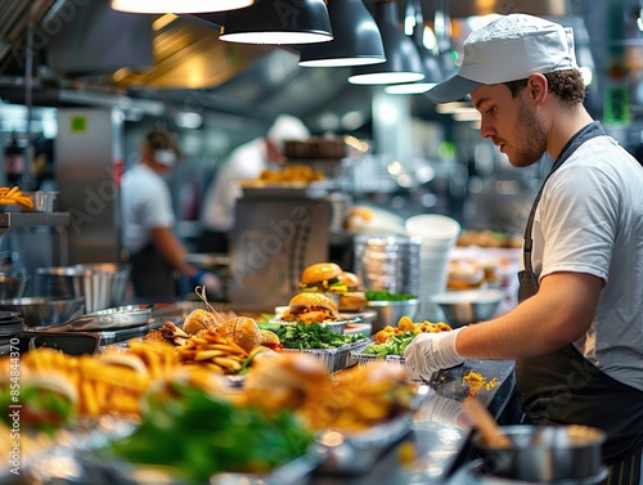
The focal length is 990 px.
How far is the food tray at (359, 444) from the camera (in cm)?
186.6
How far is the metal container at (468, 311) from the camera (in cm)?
525.8
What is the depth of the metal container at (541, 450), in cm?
198.7
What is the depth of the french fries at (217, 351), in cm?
281.2
